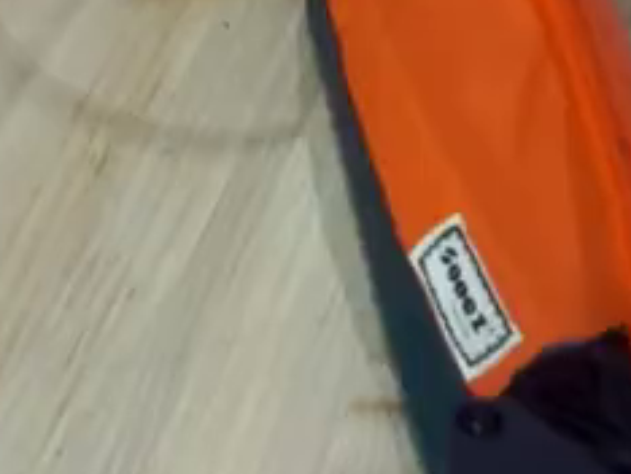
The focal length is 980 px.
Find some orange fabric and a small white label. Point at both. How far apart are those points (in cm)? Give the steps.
Orange fabric: pixel (502, 98), depth ≈ 21.5 cm
Small white label: pixel (473, 316), depth ≈ 22.1 cm
Gap in the image plane ≈ 4.8 cm
Depth gap = 22.1 − 21.5 = 0.6 cm
Straight-line distance = √(gap in the image plane² + depth gap²) = √(4.8² + 0.6²) = 4.8 cm
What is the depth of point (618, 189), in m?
0.20
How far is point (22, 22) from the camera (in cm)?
33.6
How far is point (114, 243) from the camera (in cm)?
29.3
